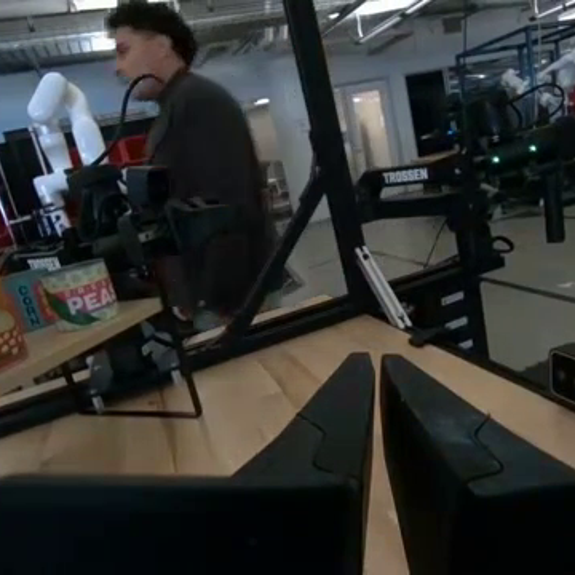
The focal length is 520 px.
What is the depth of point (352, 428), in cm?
7.1
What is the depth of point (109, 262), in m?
0.627
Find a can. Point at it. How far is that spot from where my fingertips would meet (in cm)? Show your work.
Where the fingertips would meet: at (385, 382), depth ~ 11.0 cm
Can: at (75, 286), depth ~ 53.5 cm
Ahead = object depth - fingertip depth = 53.5 - 11.0 = 42.5 cm
Right of the fingertips ~ -28.2 cm
Down from the fingertips ~ -2.5 cm
Straight-line distance = sqrt(ahead**2 + right**2 + down**2) = sqrt(42.5**2 + (-28.2)**2 + (-2.5)**2) = 51.1 cm
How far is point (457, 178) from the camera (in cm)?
85.6
